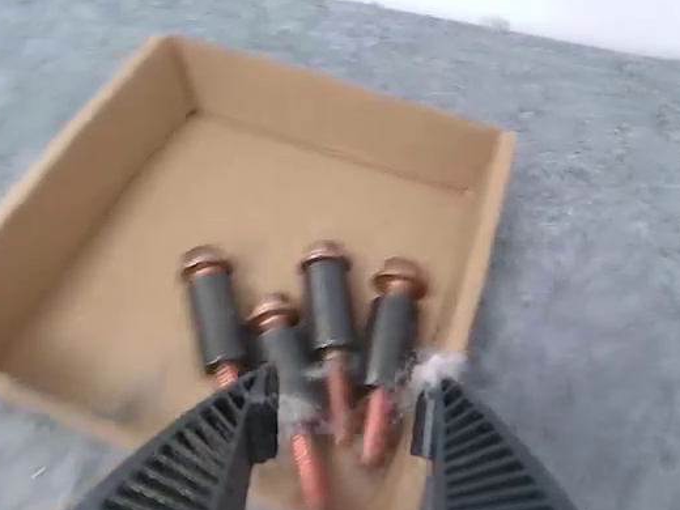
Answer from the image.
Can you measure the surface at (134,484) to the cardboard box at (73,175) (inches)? 6.1 inches
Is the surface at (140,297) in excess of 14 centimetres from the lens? yes
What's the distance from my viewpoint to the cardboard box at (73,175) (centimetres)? 21.2 centimetres
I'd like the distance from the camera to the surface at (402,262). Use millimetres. 214 millimetres
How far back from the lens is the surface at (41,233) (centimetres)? 20.4 centimetres
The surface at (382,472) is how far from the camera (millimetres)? 188 millimetres
